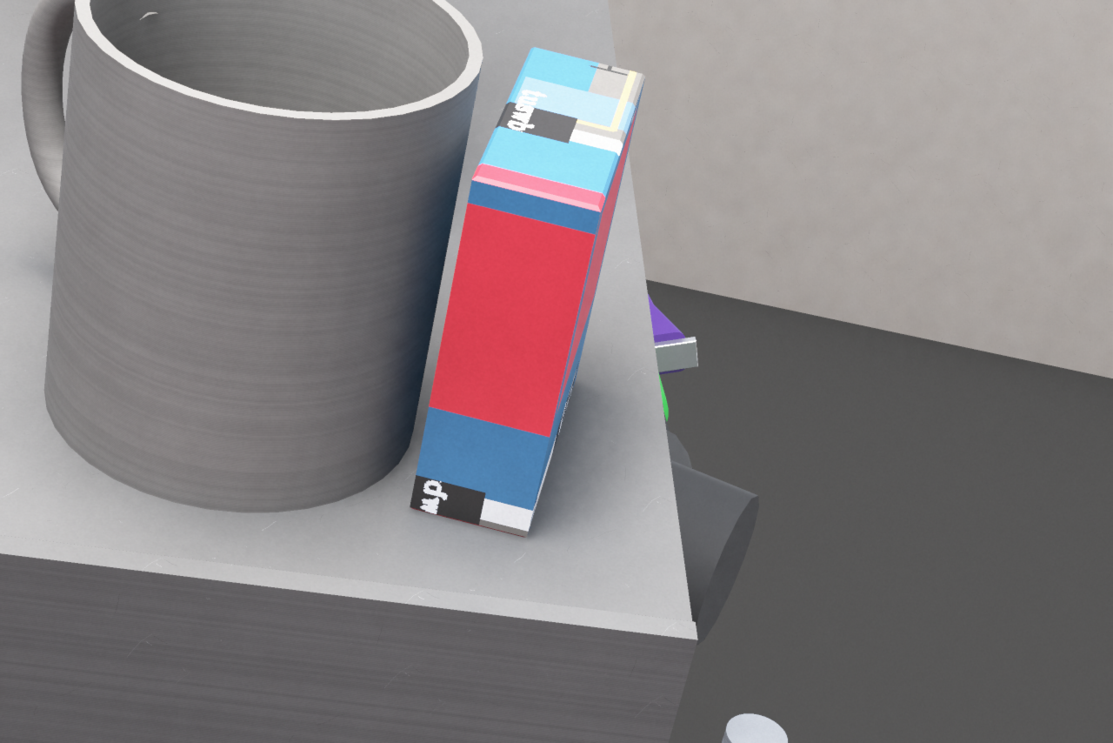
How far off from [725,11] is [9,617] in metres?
3.239

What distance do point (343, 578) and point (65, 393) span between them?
0.254 ft

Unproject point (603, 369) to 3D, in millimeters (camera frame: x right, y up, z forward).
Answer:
(12, 1, 582)

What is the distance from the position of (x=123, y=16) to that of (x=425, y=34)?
0.223ft

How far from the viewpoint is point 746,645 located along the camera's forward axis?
310.9 centimetres

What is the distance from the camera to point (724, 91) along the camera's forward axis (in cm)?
371.0

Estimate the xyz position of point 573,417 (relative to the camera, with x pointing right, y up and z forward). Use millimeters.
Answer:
(4, -11, 561)

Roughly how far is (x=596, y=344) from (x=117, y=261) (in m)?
0.155

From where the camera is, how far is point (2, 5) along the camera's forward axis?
693mm

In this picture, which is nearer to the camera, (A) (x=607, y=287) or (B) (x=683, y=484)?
(A) (x=607, y=287)

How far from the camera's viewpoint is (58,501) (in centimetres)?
49.4

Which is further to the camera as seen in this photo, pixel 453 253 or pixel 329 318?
pixel 453 253

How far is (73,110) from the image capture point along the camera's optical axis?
0.479 meters

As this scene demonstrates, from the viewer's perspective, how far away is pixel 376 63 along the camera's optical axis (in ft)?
1.737

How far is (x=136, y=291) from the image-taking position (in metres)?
0.478

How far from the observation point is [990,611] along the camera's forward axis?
328.3 centimetres

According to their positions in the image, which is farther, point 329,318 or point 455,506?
point 455,506
